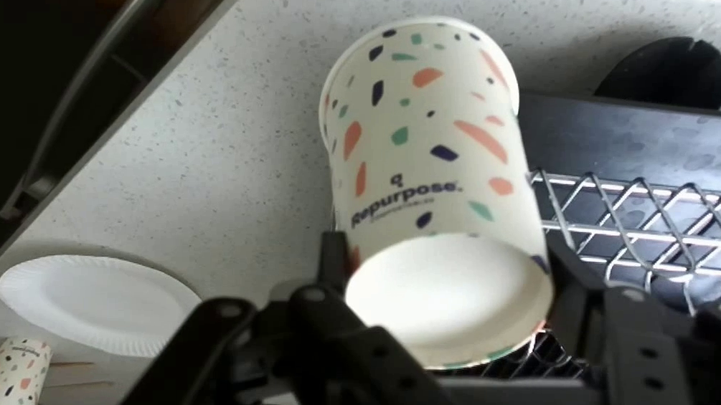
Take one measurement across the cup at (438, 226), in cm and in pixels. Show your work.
True span ≈ 12.3 cm
Edges: (406, 20), (460, 366)
Span in pixels = √((460 - 406)² + (366 - 20)²) = 350 px
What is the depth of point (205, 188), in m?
0.433
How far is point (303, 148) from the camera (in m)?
0.388
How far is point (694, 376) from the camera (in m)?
0.116
